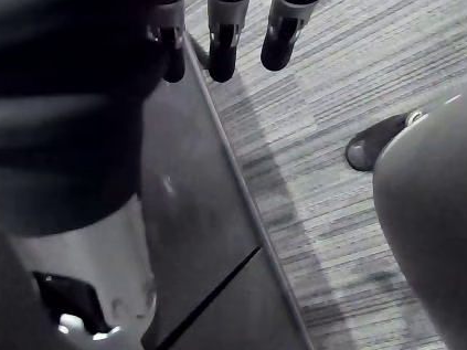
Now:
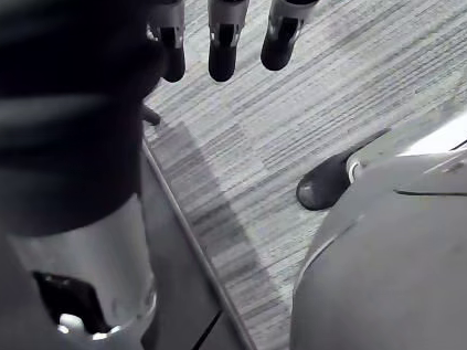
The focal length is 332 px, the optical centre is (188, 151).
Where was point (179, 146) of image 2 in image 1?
[229, 93]
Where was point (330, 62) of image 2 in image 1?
[406, 14]
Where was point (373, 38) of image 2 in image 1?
out of view
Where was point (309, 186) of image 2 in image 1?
[361, 145]
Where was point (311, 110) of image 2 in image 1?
[376, 67]
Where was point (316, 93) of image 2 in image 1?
[384, 48]
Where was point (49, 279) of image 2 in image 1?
on the gripper
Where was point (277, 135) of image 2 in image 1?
[334, 90]
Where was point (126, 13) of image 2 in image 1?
on the gripper
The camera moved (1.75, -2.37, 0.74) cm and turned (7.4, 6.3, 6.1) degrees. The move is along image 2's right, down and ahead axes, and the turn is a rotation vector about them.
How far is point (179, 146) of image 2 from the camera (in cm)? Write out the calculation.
In image 1: (229, 93)
Lens distortion: small
Without the rotation = (229, 93) rotated by (-7.4, -6.3, -6.1) degrees = (188, 135)
Disparity in y = 135 - 146 = -11 px
Pixels from centre = 135 - 151 = -16 px
Depth = (focal length * move down - pixels from centre * move ahead) / disparity = (332 * (-2.37) - (-16) * 0.74) / (-11) = (-786.84 - (-11.84)) / (-11) = -775 / (-11) = 70.5 cm
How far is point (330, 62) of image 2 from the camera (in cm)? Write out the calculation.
In image 1: (406, 14)
Lens distortion: small
Without the rotation = (406, 14) rotated by (-7.4, -6.3, -6.1) degrees = (337, 50)
Disparity in y = 50 - 62 = -12 px
Pixels from centre = 50 - 151 = -101 px
Depth = (focal length * move down - pixels from centre * move ahead) / disparity = (332 * (-2.37) - (-101) * 0.74) / (-12) = (-786.84 - (-74.74)) / (-12) = -712.1 / (-12) = 59.3 cm
